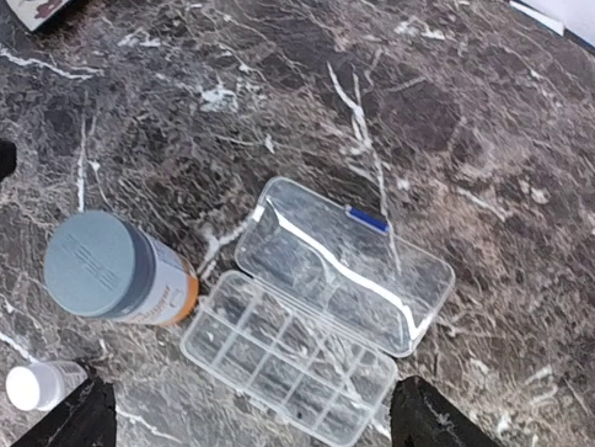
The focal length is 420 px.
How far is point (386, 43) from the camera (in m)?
0.324
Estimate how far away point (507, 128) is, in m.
0.284
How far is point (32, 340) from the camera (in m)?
0.286
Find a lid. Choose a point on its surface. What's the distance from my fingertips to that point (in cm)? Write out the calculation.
Where the fingertips would meet: at (253, 402), depth ≈ 9.4 cm
Lid: at (321, 254), depth ≈ 27.7 cm
Forward = object depth − fingertip depth = 27.7 − 9.4 = 18.3 cm
Right of the fingertips ≈ 4.6 cm
Down from the fingertips ≈ -0.8 cm
Straight-line distance = √(forward² + right² + down²) = √(18.3² + 4.6² + (-0.8)²) = 18.9 cm
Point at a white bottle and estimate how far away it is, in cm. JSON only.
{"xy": [37, 387], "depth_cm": 21.4}
